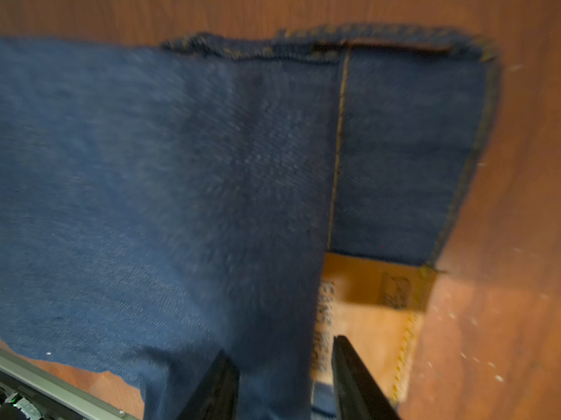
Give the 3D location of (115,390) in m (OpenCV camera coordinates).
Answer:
(-0.163, 0.168, 0.253)

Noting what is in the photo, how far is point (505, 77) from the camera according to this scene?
0.08 meters

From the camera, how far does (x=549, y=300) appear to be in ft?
0.30

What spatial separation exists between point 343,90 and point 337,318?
0.09m

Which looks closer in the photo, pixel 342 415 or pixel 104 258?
pixel 342 415

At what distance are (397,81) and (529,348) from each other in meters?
0.12

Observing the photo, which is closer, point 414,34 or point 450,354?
point 414,34

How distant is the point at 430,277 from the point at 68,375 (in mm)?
378

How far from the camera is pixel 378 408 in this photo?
61 mm

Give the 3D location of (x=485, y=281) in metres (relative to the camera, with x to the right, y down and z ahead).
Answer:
(0.084, 0.027, 0.099)

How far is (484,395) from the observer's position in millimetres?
115

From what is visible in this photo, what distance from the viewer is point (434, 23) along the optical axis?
0.256ft

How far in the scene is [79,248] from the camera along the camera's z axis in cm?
13.2

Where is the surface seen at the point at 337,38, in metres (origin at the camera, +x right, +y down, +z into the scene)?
(0.020, -0.055, 0.085)

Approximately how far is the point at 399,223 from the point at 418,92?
0.04m

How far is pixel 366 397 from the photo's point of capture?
0.06m

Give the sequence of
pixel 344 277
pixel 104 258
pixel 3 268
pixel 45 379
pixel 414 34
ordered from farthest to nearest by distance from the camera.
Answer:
1. pixel 45 379
2. pixel 3 268
3. pixel 104 258
4. pixel 344 277
5. pixel 414 34

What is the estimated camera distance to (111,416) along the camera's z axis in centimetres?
29.0

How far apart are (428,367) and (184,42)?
18.0cm

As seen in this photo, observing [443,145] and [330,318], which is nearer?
[443,145]

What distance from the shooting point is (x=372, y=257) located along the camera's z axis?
0.10 m

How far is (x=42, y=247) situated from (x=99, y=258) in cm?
4.0

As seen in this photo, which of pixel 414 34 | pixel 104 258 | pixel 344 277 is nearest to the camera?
pixel 414 34
